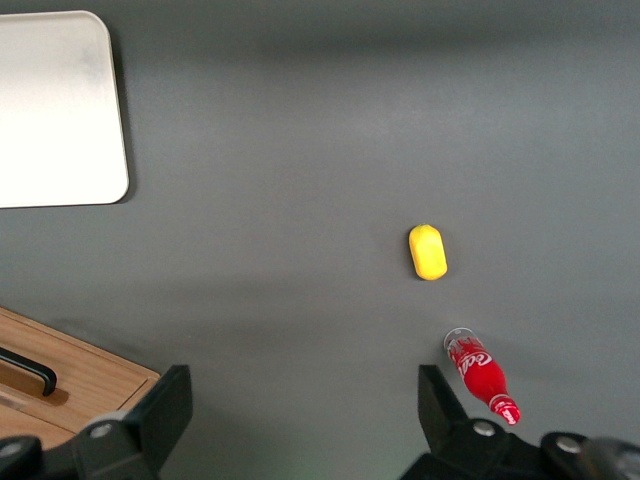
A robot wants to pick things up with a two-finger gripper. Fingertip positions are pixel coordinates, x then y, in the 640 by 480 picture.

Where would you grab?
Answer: [[404, 256], [446, 245]]

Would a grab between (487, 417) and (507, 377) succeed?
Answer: Yes

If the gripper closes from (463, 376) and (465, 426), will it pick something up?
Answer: No

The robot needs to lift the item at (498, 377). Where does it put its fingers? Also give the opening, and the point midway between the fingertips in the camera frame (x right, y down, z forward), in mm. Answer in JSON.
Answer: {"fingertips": [[475, 411], [516, 381]], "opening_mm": 60, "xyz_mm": [202, 185, 451]}

